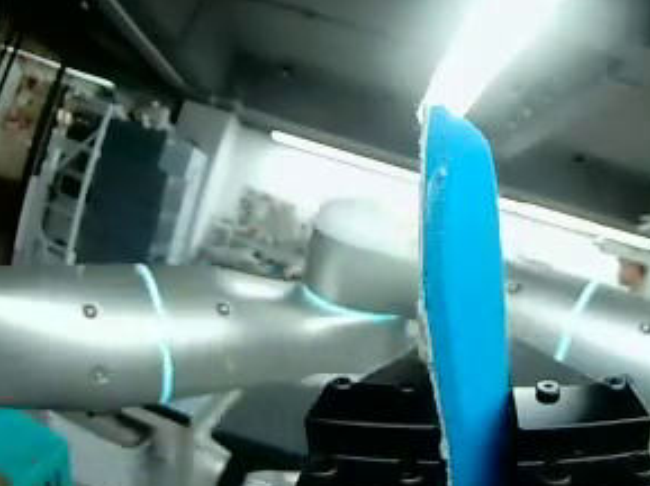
Q: Let me know the depth of point (484, 66). In centimeters, please.
A: Point (484, 66) sits about 218 cm away.
Q: Tell me: point (601, 43) or point (205, 412), which is nearer the camera?
A: That's point (205, 412).
Q: Is point (185, 30) more remote from the camera than point (106, 57)? (yes/no)
A: no
Q: How far away from the viewer does point (264, 473) sit in centimeters?
A: Roughly 120 cm from the viewpoint.
Q: Estimate the real-world distance between point (264, 473) and point (601, 43). In centimeters, please.
A: My estimate is 264 cm.
Q: Is point (262, 421) less than 70 cm away from where the picture was taken? (yes/no)
A: no
Q: What is the true 3D distance from point (205, 412) to point (185, 30) in centimeters?
A: 368 cm
